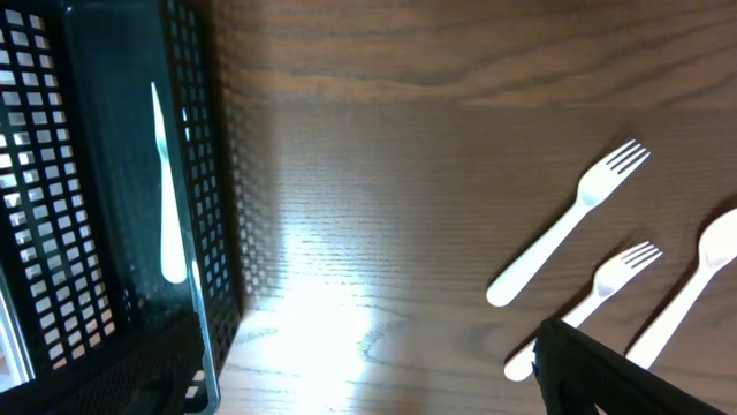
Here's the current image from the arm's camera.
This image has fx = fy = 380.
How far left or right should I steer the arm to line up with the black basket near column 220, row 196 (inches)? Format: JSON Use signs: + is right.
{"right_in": -4.4}
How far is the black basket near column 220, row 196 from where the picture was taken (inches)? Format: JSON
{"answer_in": 11.2}
